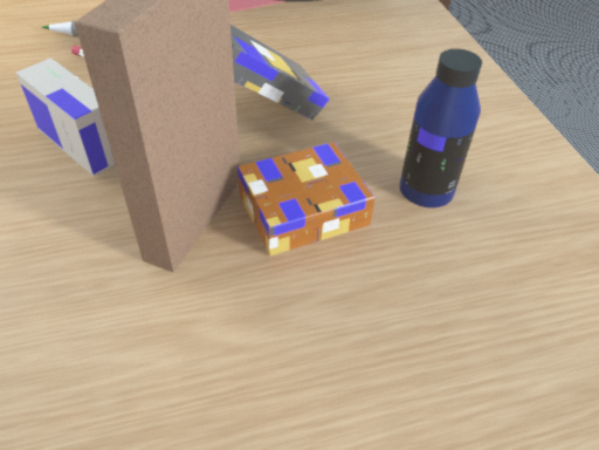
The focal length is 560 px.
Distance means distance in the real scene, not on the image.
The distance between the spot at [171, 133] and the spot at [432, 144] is 19.5 cm.
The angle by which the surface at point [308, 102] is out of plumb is 0 degrees.
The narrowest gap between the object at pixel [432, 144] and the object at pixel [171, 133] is 13.7 cm.
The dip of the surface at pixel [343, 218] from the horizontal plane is 90 degrees.
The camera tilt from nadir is 43 degrees.
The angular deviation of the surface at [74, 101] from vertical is 90 degrees.
